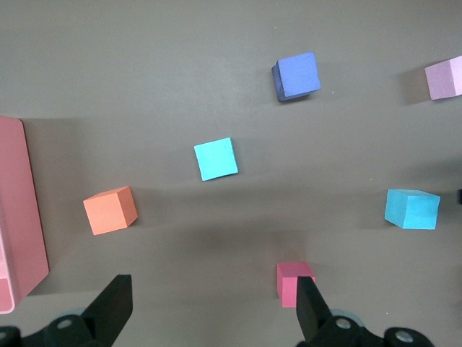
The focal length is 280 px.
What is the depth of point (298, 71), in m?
0.44
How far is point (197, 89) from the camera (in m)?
0.50
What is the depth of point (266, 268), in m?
0.56
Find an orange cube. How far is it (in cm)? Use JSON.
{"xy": [110, 210], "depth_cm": 46.5}
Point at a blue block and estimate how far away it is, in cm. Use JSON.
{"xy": [215, 158], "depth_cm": 45.9}
